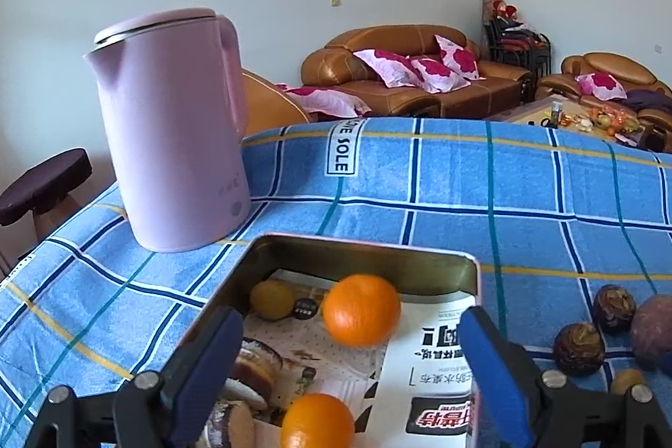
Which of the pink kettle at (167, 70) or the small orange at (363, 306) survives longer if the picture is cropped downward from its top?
The small orange.
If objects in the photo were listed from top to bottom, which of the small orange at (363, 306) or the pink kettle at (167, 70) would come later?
The small orange.
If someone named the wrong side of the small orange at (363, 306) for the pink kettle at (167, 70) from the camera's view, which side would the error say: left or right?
Right.
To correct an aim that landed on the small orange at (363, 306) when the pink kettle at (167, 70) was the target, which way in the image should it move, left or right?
Left.
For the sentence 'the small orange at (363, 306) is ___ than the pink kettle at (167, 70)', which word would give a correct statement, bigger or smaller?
Smaller.
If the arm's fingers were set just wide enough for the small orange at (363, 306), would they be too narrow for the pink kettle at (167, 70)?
Yes.
